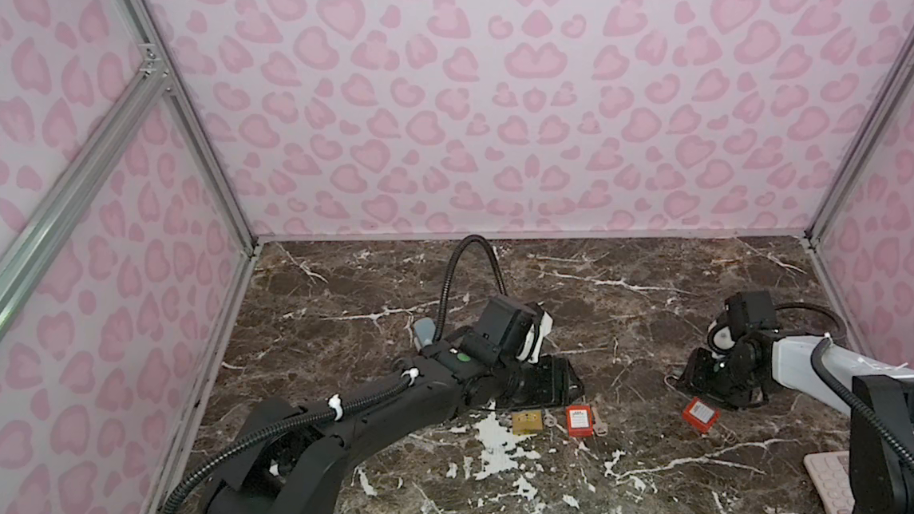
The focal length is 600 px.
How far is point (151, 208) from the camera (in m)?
0.960
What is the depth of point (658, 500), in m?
0.888
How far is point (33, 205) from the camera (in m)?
0.722
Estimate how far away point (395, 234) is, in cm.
126.5
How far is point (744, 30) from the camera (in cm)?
94.5
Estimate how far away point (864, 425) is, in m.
0.522
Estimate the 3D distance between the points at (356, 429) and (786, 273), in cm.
96.1
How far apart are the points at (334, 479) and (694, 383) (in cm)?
58.7
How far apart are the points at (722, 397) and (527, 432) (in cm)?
30.3
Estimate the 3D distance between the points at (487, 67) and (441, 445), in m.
0.621
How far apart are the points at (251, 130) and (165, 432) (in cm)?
54.1
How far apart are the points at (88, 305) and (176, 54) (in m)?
0.425
